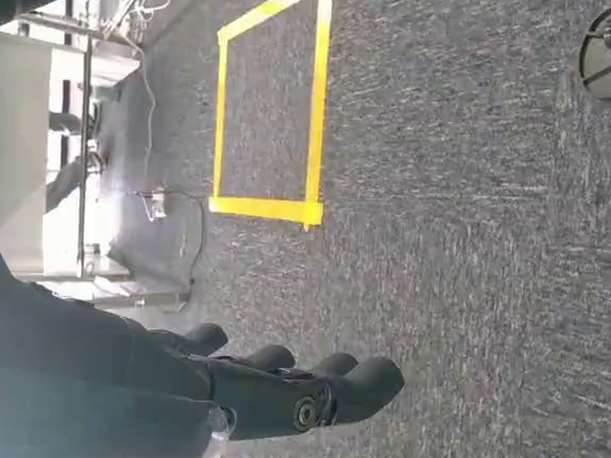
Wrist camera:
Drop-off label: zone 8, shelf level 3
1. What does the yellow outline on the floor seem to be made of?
Adhesive tape
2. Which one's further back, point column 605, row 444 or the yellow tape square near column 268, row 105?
the yellow tape square near column 268, row 105
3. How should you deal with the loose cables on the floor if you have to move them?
Lift them gently without tugging, so that nothing they are connected to gets pulled or unplugged.
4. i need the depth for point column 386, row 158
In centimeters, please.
70.3 centimeters
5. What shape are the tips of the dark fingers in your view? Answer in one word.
Rounded
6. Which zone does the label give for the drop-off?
The label gives zone 8 for the drop-off.
